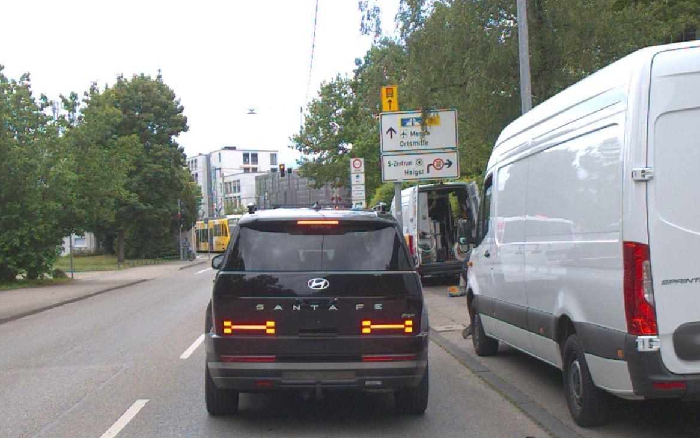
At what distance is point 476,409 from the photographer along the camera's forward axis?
843 cm

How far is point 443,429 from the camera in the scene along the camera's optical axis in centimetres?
763

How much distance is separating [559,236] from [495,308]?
2701mm

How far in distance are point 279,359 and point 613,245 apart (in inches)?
102

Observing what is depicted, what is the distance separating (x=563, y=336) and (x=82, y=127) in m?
33.5

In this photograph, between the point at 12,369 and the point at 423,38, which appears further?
the point at 423,38

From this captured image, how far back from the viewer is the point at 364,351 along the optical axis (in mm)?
7392

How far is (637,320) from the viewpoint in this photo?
6.35 metres

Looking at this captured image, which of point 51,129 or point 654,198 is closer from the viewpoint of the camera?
point 654,198

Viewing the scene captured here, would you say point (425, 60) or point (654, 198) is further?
point (425, 60)

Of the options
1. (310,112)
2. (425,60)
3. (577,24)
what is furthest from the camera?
(310,112)

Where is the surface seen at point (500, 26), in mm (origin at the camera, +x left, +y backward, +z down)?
(-3614, -23512, -4398)

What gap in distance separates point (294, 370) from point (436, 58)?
58.2 feet

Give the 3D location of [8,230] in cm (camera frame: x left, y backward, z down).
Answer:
(1221, -3436, 41)

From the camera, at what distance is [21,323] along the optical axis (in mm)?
19978

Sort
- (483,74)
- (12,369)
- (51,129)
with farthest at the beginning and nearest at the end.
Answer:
(51,129), (483,74), (12,369)

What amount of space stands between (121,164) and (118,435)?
3113 centimetres

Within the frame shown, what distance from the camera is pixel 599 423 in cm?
745

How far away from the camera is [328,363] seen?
7.49m

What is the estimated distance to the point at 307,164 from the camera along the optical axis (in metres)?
67.1

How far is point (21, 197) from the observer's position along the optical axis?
34.1 m

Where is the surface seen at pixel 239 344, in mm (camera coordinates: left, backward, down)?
(850, -7408, 918)

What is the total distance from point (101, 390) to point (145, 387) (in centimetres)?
44
